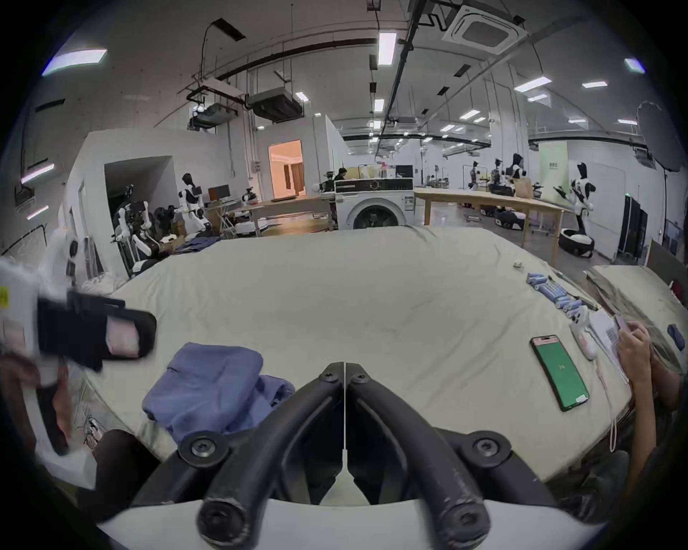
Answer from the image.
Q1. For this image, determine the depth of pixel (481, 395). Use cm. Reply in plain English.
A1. In camera coordinates, pixel (481, 395) has a depth of 21 cm.

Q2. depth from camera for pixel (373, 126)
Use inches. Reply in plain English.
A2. Pixel (373, 126) sits 255 in from the camera.

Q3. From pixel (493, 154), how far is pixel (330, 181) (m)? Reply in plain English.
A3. A straight line from pixel (493, 154) to pixel (330, 181) would be 5.56 m long.

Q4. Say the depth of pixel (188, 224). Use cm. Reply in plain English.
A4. From the lens, pixel (188, 224) is about 390 cm away.

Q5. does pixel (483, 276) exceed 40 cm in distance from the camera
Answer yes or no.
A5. yes

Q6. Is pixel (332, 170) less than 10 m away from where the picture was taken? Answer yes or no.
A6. yes

